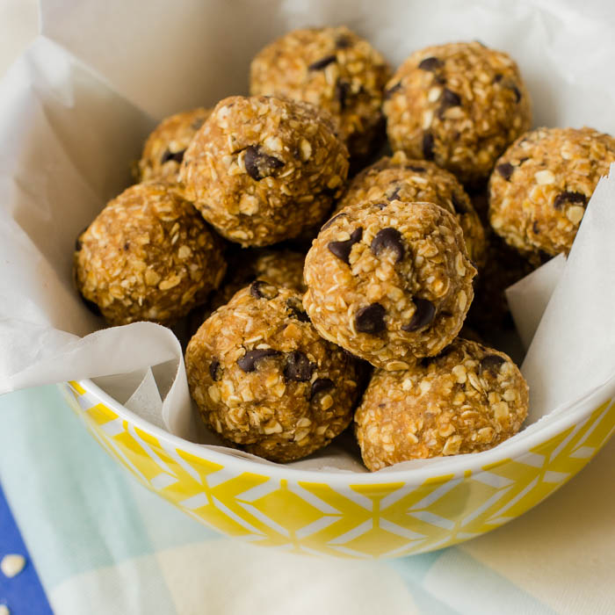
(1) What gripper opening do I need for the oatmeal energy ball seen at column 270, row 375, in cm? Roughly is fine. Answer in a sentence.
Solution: The oatmeal energy ball seen at column 270, row 375 is approximately 4 cm in width.
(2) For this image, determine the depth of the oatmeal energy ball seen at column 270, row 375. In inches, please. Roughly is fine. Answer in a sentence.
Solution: The oatmeal energy ball seen at column 270, row 375 lies at roughly 10 in from the camera.
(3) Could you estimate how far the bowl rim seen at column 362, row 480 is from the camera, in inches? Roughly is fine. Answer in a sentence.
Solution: From where the picture was taken, the bowl rim seen at column 362, row 480 is about 10 in away.
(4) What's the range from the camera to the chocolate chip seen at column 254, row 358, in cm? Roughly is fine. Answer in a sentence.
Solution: The z-distance from the camera to the chocolate chip seen at column 254, row 358 is 26 cm.
